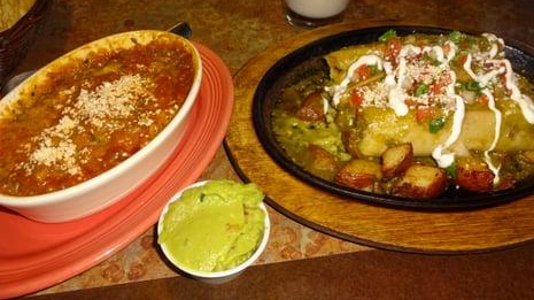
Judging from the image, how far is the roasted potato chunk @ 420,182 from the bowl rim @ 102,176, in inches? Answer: approximately 9.3 inches
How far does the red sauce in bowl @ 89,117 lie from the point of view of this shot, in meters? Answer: approximately 0.486 meters
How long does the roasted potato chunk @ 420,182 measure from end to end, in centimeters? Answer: approximately 4.2 centimeters
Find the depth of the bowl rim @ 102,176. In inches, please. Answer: approximately 17.0 inches
